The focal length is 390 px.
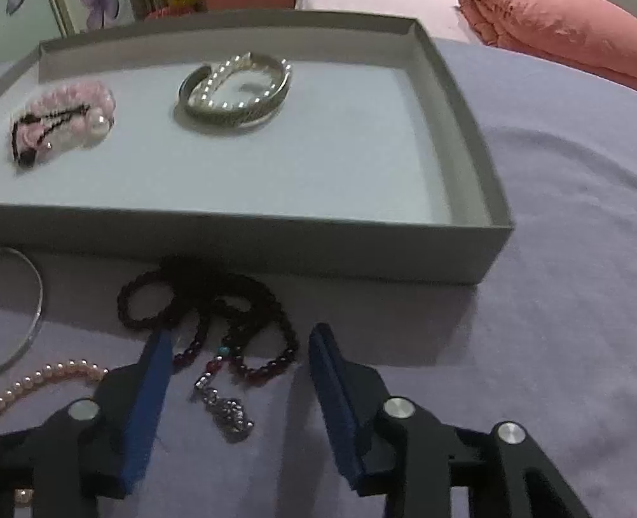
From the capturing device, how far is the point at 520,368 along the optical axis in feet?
0.42

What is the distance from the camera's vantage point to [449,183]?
0.583 feet

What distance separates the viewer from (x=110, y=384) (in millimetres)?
80

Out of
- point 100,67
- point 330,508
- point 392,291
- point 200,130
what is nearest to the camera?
point 330,508

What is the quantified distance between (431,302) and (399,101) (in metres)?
0.14

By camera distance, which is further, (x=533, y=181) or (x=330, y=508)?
(x=533, y=181)

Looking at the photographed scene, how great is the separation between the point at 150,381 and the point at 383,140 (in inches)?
6.43

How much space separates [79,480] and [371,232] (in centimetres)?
10.3

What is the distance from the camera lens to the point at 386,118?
8.30 inches

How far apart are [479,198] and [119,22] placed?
1.99 m

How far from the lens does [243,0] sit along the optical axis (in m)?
1.51

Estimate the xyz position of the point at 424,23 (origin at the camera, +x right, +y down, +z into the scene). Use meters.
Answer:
(0.374, -0.730, 1.051)

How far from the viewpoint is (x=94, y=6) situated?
3.995 feet

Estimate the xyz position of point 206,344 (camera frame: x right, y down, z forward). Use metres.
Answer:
(-0.038, 0.030, 0.130)

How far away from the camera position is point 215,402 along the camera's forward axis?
0.384 feet

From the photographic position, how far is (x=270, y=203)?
169 millimetres

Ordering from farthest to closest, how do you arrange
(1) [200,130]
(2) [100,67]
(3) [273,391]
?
1. (2) [100,67]
2. (1) [200,130]
3. (3) [273,391]

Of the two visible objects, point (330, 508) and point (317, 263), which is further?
point (317, 263)

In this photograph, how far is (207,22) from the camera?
0.25 meters

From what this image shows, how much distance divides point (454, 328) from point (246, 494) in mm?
91

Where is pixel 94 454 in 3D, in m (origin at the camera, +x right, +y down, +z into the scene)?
(-0.040, 0.038, 0.058)

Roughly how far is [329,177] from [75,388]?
14.1cm

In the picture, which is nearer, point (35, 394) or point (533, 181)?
point (35, 394)
